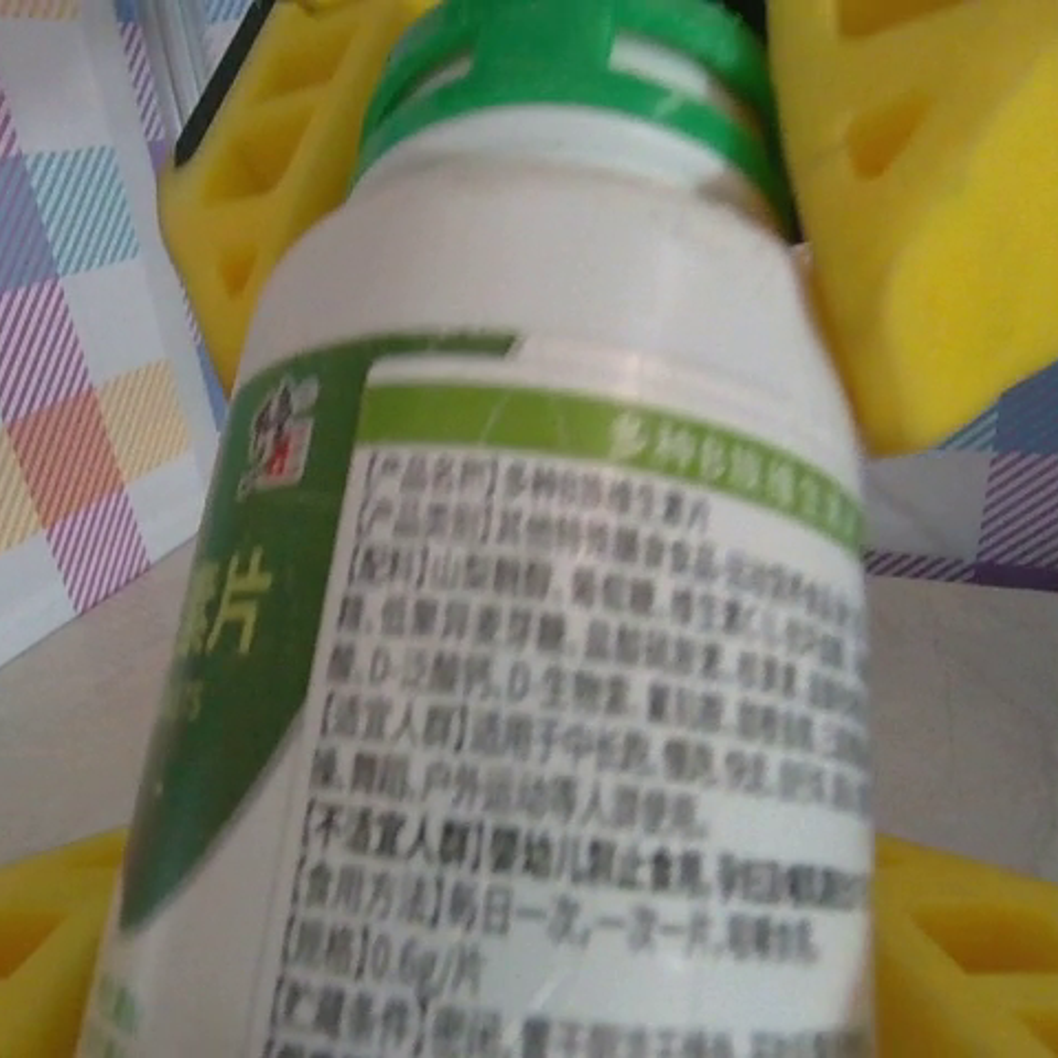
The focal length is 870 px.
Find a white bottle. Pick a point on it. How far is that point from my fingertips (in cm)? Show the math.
Where the fingertips would meet: pixel (482, 859), depth ~ 9.3 cm
White bottle: pixel (510, 776), depth ~ 4.8 cm
Forward = object depth - fingertip depth = 4.8 - 9.3 = -4.5 cm
Right of the fingertips ~ 0.1 cm
Down from the fingertips ~ -2.1 cm
Straight-line distance = sqrt(forward**2 + right**2 + down**2) = sqrt((-4.5)**2 + 0.1**2 + (-2.1)**2) = 5.0 cm
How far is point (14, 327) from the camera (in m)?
0.64
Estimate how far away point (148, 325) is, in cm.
75.5
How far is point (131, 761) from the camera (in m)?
0.53
